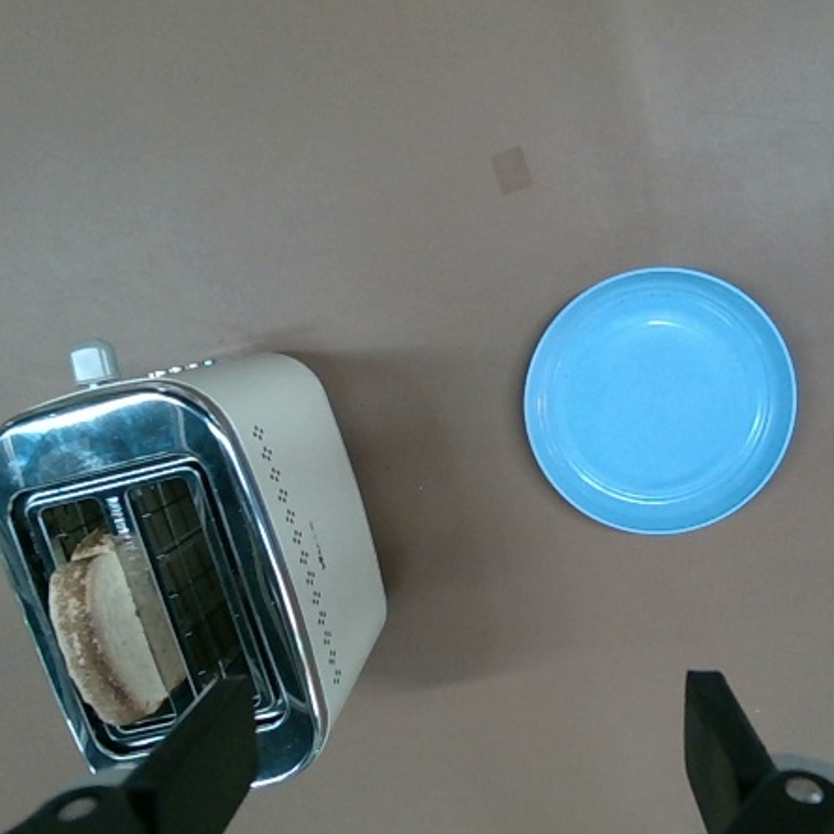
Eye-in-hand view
left or right the toaster at pixel 212,461: Left.
left or right the blue plate at pixel 662,392: Right.
the toaster at pixel 212,461 z-depth: 389 mm.
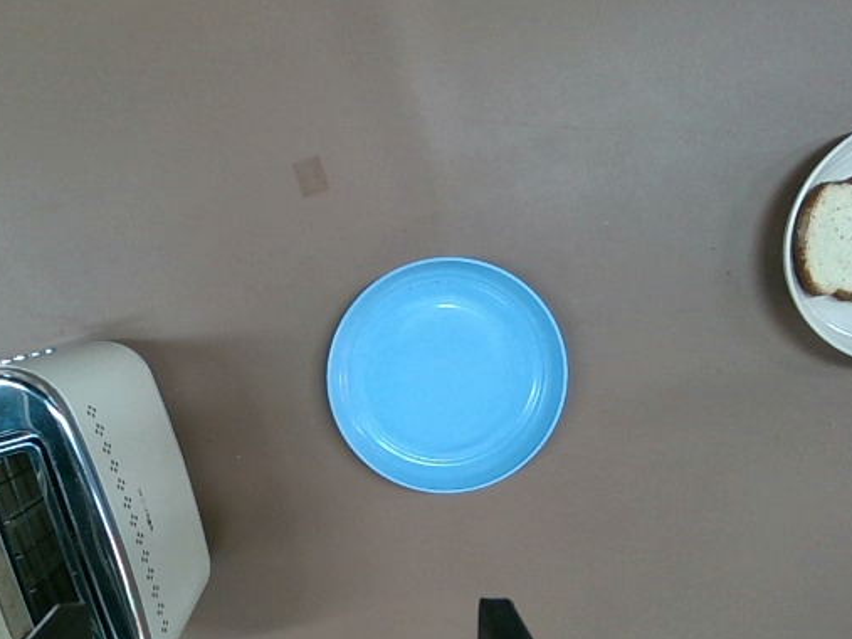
left or right the blue plate at pixel 447,369: Right.
left or right the toaster at pixel 54,441: Left.
the toaster at pixel 54,441 z-depth: 399 mm.
